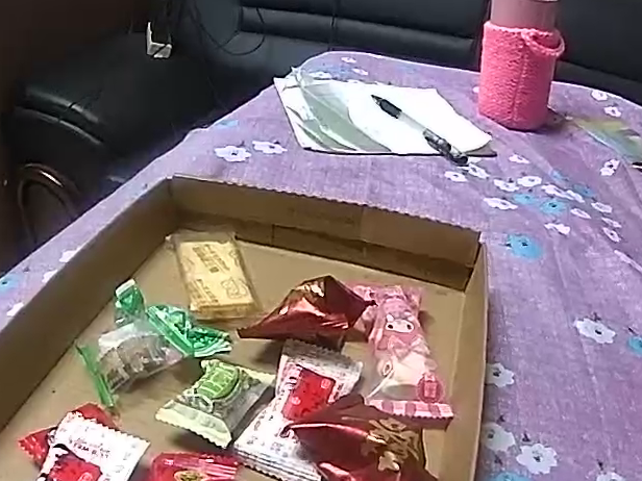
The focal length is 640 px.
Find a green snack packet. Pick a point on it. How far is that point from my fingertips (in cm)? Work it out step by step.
Where the fingertips would meet: at (258, 477), depth ≈ 13.1 cm
Green snack packet: at (211, 407), depth ≈ 26.4 cm
Forward = object depth - fingertip depth = 26.4 - 13.1 = 13.3 cm
Right of the fingertips ≈ -2.0 cm
Down from the fingertips ≈ 0.5 cm
Straight-line distance = √(forward² + right² + down²) = √(13.3² + (-2.0)² + 0.5²) = 13.5 cm
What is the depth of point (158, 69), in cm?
148.1
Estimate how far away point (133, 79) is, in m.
1.420
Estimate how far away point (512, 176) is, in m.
0.514
